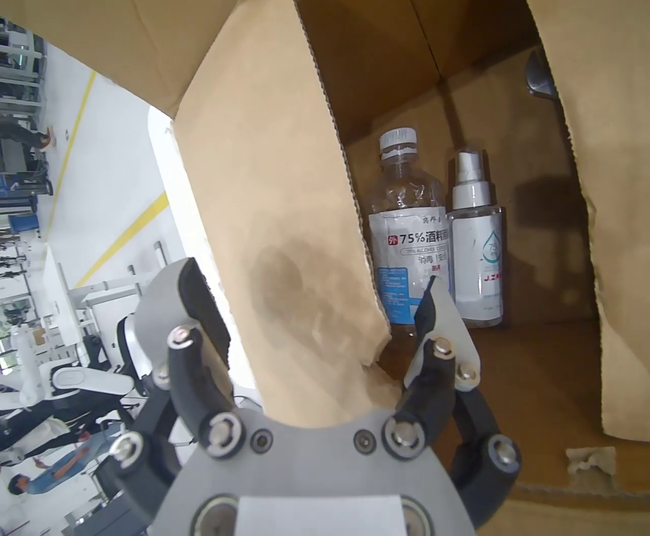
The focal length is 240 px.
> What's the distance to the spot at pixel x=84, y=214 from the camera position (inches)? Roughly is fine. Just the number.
106
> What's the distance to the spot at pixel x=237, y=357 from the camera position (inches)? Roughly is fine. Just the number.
19
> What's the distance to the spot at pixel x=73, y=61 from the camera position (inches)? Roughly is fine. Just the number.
83
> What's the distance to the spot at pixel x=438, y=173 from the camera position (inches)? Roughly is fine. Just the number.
9
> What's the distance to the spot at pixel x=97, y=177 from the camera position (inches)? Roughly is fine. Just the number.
88
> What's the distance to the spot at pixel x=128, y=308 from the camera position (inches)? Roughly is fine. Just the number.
96
